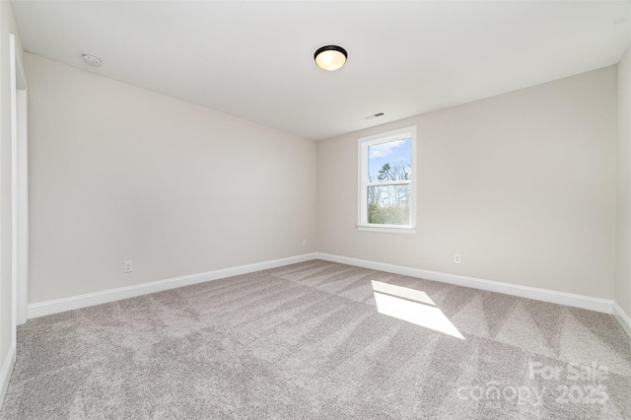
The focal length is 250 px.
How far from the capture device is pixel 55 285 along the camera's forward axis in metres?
2.47

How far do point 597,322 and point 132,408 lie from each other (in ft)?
12.1

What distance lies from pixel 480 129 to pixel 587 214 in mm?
1463

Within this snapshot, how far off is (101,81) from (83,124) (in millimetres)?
536

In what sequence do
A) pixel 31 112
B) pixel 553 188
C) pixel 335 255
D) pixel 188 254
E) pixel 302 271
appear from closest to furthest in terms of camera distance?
pixel 31 112 < pixel 553 188 < pixel 188 254 < pixel 302 271 < pixel 335 255

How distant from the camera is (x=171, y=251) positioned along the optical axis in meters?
3.26

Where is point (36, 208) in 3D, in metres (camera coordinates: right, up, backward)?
(-2.69, 0.01, -2.39)

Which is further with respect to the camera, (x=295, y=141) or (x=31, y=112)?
(x=295, y=141)

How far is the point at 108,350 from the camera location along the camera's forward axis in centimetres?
183

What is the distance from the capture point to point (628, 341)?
77.0 inches

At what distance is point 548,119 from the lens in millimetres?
2828

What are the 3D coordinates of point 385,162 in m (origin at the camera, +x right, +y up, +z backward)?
(1.25, 0.84, -4.38)

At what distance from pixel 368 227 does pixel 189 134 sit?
3195 mm

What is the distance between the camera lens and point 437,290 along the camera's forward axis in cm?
320

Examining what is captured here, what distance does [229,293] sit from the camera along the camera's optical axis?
3.09 m

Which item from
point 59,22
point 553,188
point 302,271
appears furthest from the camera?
point 302,271

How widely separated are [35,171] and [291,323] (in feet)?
9.36

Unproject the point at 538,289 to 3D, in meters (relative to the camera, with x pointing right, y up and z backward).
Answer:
(2.59, -0.92, -2.87)

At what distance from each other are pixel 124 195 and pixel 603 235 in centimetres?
521

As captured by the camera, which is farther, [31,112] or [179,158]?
[179,158]

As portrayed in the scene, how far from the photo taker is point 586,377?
5.07 ft

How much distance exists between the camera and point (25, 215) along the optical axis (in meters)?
2.27

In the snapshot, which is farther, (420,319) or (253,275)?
(253,275)
